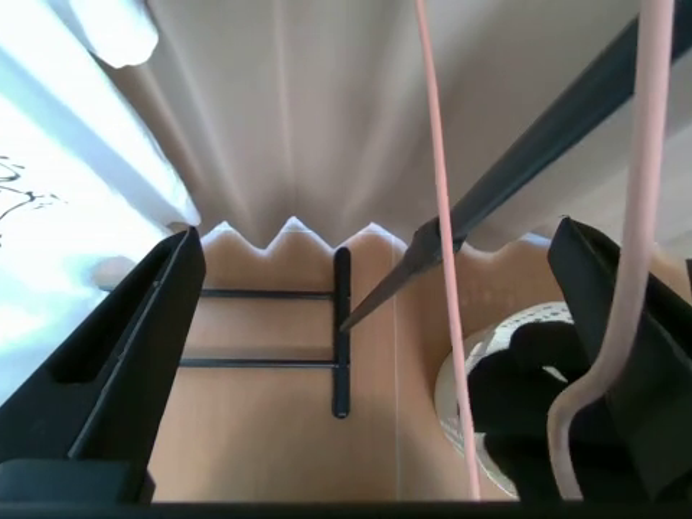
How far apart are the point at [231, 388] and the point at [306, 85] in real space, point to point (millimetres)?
766 mm
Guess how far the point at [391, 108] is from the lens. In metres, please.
0.574 m
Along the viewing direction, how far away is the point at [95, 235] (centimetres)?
60.0 cm
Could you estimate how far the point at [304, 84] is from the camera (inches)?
22.7 in
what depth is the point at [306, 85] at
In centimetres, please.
58.2 cm
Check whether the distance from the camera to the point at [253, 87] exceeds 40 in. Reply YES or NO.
NO
